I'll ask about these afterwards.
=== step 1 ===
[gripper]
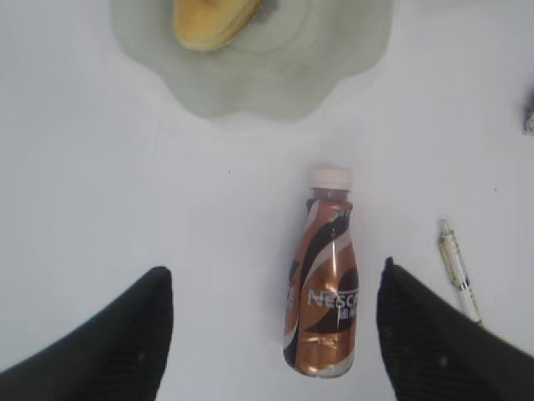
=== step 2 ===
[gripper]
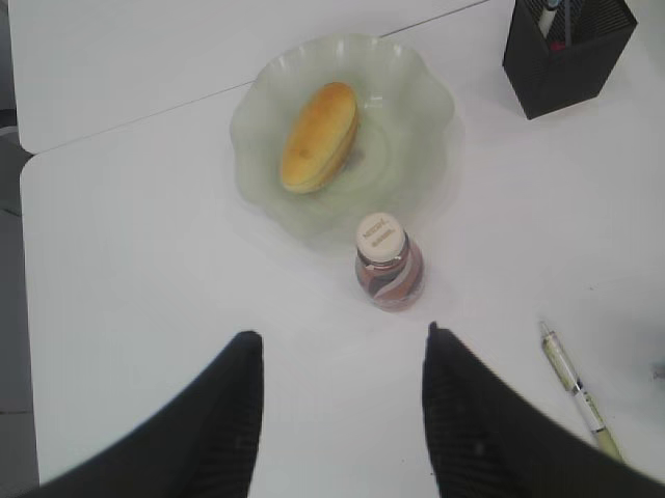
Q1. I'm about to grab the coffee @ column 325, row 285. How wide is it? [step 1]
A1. The span of the coffee @ column 325, row 285 from edge to edge is 53 millimetres.

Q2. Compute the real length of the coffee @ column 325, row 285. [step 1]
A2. The estimate for the length of the coffee @ column 325, row 285 is 159 millimetres.

